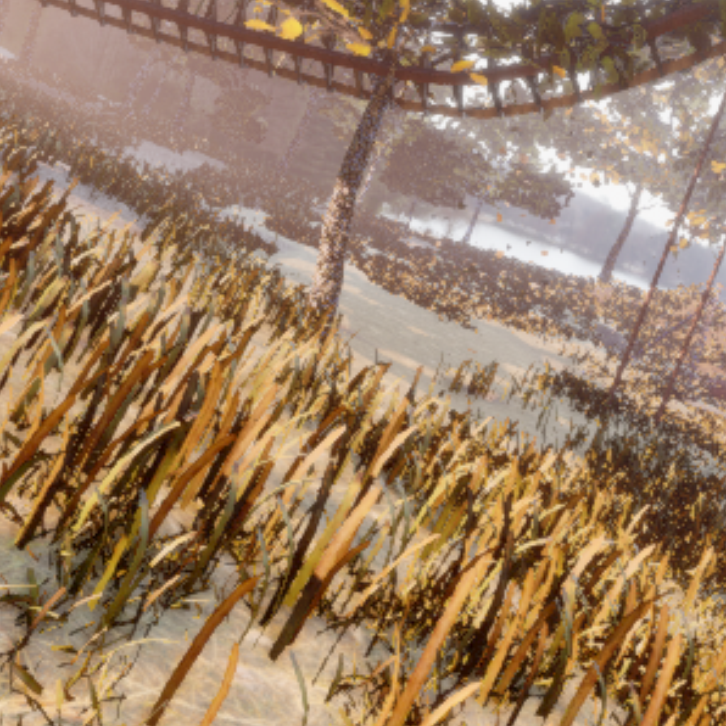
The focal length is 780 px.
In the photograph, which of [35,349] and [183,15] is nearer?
[35,349]

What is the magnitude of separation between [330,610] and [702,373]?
54.9m

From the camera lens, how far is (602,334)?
153 feet

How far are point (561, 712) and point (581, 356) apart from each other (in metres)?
31.6

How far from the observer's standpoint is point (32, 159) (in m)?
19.4

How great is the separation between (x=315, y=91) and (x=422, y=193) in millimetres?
18745

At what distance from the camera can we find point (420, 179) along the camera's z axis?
2444 inches

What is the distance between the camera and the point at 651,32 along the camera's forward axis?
15442 millimetres

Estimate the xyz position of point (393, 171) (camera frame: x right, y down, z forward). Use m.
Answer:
(2.58, -16.17, 62.42)

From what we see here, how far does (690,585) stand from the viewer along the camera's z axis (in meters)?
13.2

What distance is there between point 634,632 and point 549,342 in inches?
1205

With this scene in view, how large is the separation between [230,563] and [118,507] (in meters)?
1.00

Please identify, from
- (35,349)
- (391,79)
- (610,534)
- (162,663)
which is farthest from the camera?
(391,79)

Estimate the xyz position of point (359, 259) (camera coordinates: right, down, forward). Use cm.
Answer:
(-14, -572, 4034)

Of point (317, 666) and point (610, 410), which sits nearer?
point (317, 666)

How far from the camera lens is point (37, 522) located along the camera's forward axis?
4804mm

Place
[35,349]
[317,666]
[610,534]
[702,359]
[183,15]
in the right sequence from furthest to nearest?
[702,359] > [183,15] > [610,534] > [35,349] > [317,666]

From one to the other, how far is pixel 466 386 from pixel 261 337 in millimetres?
9376

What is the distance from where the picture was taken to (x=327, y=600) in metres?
6.28

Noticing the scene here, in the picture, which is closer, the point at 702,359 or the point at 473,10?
the point at 473,10

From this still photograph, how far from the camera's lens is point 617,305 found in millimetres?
57674

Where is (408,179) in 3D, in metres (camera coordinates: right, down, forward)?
(3.85, -15.80, 63.42)

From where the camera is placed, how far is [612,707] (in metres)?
7.56
